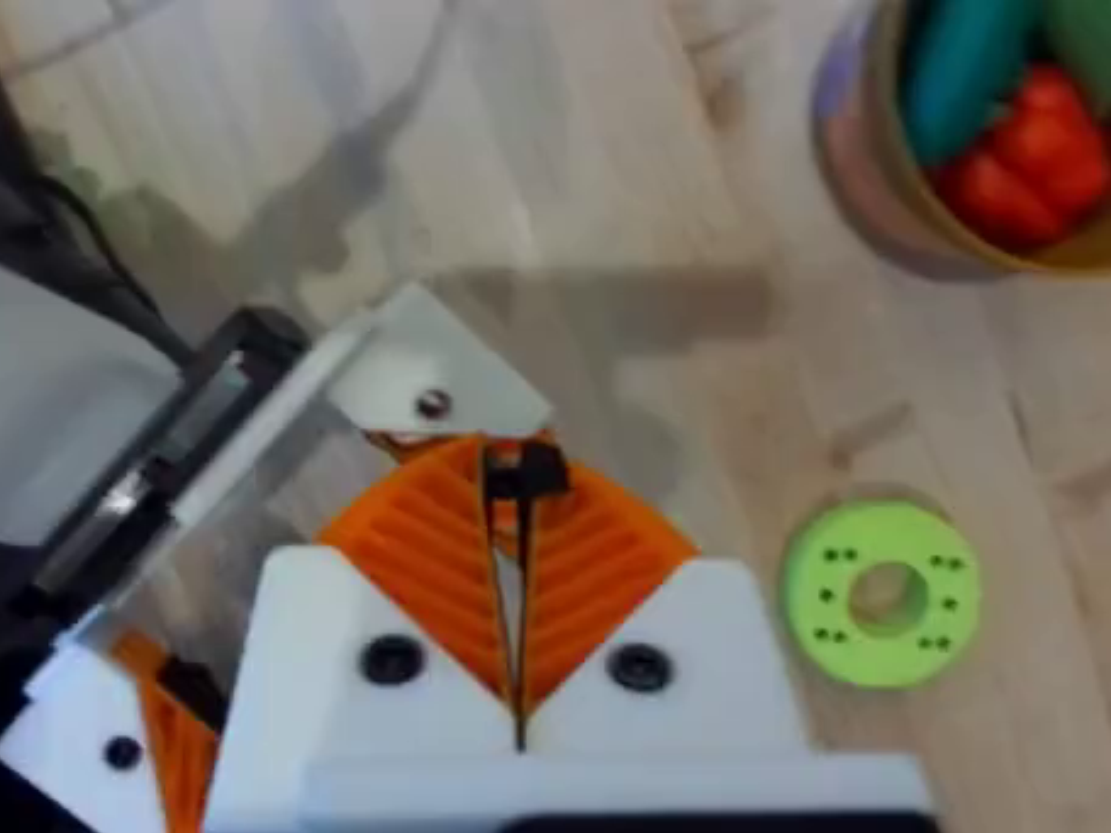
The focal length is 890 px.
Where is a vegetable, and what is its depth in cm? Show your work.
Pixel: (975, 59)
Edge pixels: (907, 71), (1013, 87)
Span in pixels = √((1013 − 907)² + (87 − 71)²) = 107 px
Actual span ≈ 3.7 cm
Depth = focal length × actual span / span in pixels = 890 × 3.7 / 107 = 30.8 cm
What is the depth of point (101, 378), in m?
0.208
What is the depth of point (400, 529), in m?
0.169
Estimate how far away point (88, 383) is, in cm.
20.5
